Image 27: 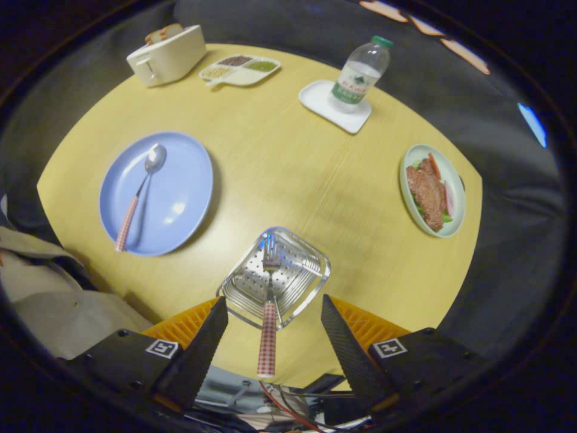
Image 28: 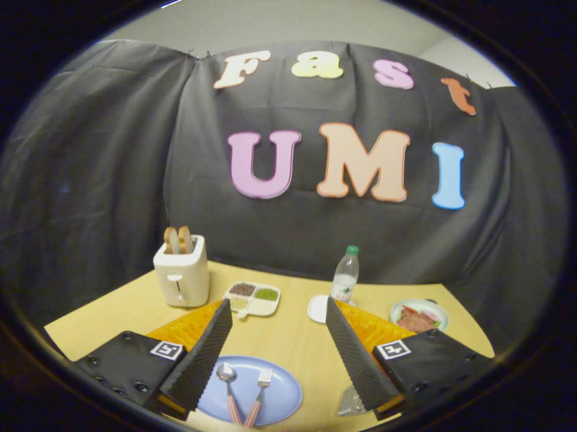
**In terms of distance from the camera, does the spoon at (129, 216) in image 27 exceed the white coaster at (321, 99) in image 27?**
no

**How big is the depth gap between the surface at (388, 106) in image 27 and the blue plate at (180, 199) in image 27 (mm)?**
about 90 millimeters

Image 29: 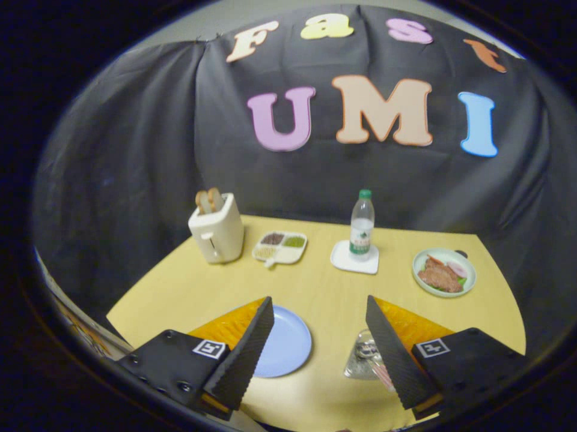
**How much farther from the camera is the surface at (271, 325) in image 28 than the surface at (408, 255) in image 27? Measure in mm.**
110 millimeters

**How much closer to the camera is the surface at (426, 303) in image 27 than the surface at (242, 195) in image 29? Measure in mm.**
639 millimeters

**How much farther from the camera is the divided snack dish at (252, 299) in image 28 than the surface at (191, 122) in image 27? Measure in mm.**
206 millimeters

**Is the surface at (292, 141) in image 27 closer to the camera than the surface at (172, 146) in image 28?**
yes

